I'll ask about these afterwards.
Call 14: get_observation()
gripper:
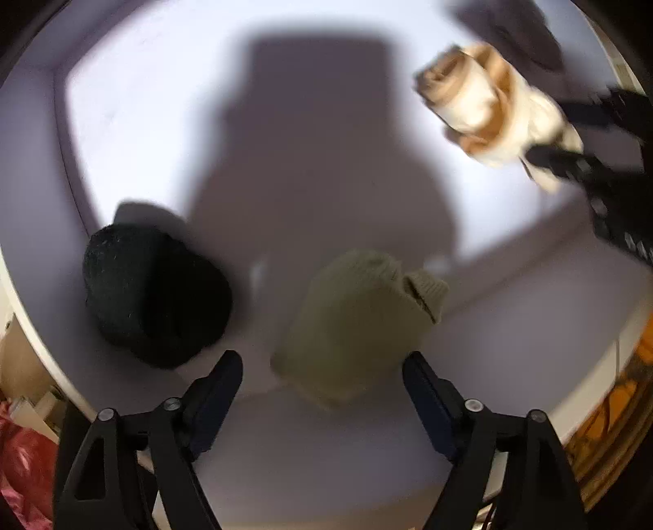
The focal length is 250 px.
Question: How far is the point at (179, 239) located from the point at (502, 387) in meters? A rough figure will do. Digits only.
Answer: 0.20

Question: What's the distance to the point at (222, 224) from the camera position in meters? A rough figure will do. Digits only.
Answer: 0.12

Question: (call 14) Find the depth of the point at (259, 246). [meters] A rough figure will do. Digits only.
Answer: 0.13

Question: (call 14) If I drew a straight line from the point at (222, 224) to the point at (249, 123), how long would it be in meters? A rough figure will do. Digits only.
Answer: 0.05

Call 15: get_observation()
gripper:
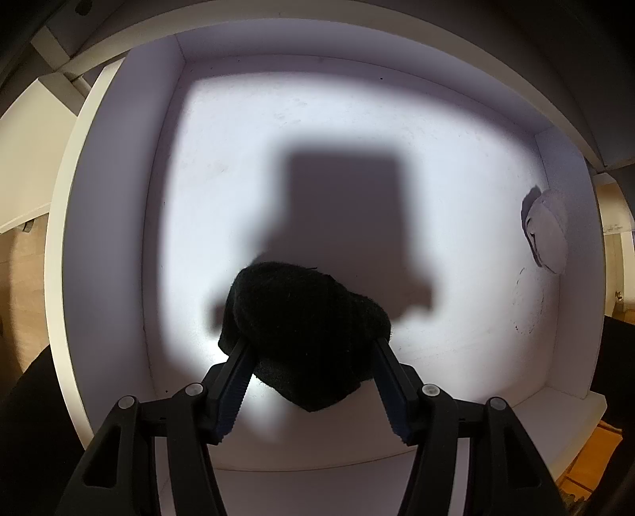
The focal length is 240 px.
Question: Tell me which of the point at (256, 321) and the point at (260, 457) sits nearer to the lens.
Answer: point at (256, 321)

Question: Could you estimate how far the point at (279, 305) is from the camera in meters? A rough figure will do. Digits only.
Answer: 0.10

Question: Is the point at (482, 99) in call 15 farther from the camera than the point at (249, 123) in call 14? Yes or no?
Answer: yes

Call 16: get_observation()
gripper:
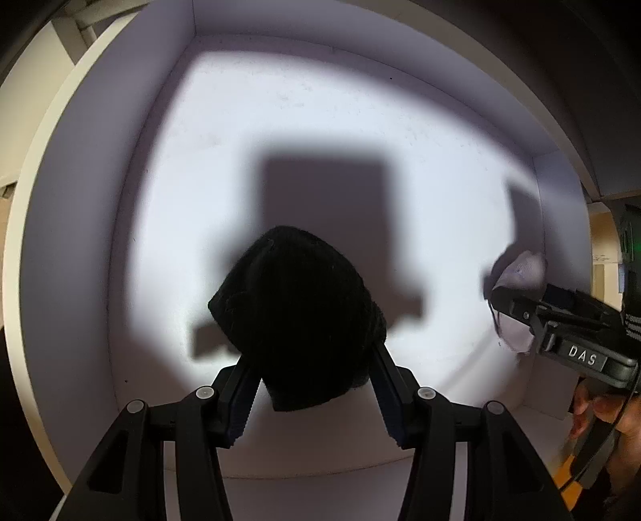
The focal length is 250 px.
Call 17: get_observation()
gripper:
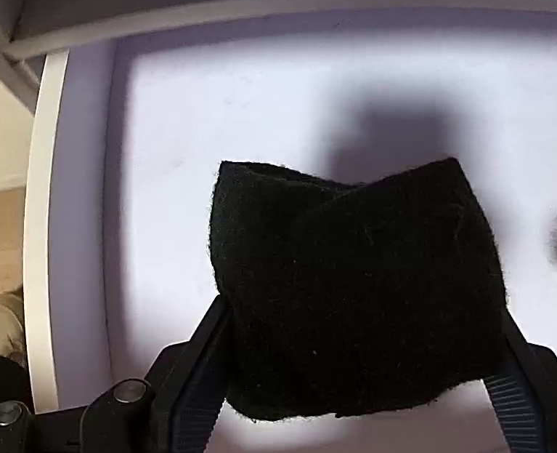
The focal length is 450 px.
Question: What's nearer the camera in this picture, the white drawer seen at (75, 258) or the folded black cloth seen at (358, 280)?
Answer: folded black cloth

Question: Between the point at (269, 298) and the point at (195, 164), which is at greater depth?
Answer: point at (195, 164)

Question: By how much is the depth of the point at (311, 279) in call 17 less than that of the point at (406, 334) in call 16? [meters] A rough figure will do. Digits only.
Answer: 0.06

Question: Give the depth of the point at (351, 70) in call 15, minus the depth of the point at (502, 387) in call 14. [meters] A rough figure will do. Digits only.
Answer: 0.03

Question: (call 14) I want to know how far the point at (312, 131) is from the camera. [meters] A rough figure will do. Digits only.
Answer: 0.10

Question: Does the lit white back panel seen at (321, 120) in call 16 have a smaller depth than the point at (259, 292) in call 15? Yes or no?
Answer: no

